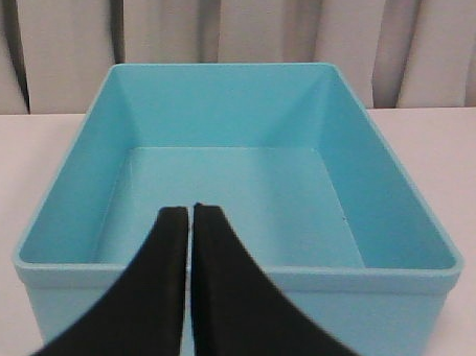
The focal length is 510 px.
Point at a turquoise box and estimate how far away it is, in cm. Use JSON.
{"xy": [223, 104], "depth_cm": 56.2}
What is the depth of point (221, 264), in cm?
8.7
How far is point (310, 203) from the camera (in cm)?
49.8
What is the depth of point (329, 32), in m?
0.633
